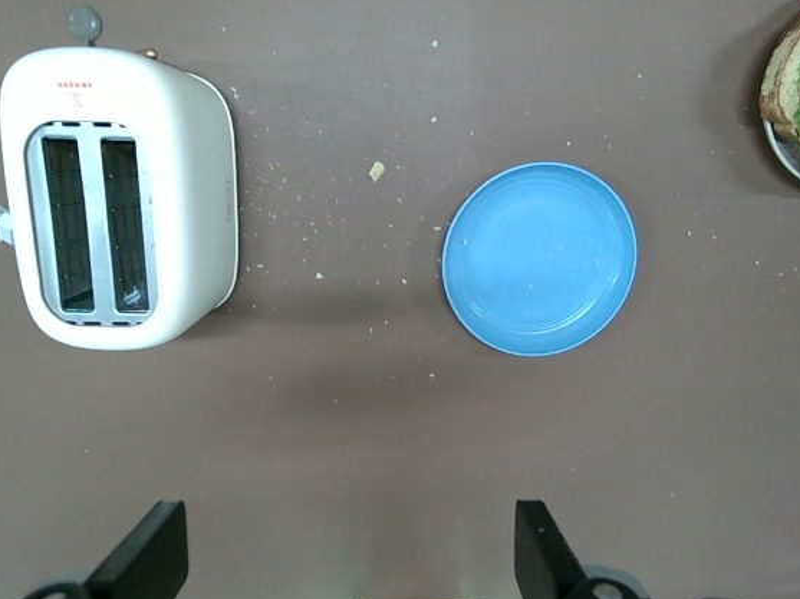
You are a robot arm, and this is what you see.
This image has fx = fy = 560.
If this photo were rotated 90 degrees counterclockwise, would the white toaster end up nearer the bottom or top?
bottom

One statement says the white toaster is right of the image centre; another says it is left. Which should be rejected, the second or the first?
the first

